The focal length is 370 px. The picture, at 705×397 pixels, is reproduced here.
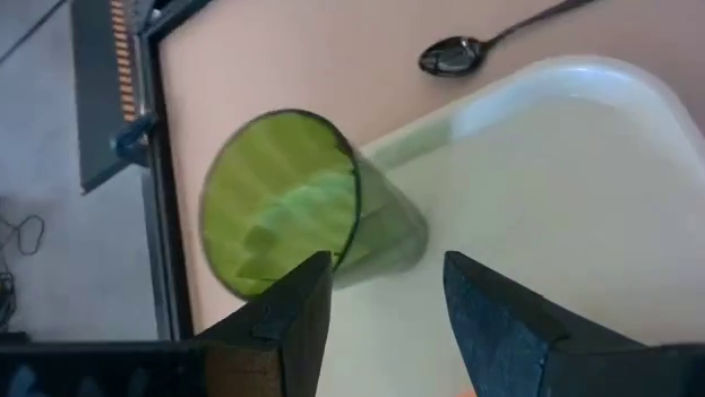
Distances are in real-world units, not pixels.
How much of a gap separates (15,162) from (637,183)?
3985mm

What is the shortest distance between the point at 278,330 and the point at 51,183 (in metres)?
3.396

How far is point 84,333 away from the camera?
218.5 cm

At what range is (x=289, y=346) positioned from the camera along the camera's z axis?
0.200 feet

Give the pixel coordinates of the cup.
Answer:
(286,201)

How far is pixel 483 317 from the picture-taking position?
0.256 ft

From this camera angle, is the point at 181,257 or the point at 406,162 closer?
the point at 406,162

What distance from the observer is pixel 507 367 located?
0.227ft

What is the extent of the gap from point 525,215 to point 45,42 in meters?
4.057

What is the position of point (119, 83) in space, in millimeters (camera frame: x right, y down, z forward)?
(-1581, -783, 2482)

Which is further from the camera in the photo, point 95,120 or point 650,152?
point 95,120

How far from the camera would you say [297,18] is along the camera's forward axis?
15.67 inches

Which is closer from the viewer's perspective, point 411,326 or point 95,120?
point 411,326

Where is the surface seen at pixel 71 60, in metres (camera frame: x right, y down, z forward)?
(-2.160, -1.063, 2.819)

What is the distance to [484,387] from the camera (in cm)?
7.9

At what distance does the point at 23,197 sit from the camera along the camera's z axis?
281.2cm

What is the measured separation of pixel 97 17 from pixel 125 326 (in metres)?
2.282

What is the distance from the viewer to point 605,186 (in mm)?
241
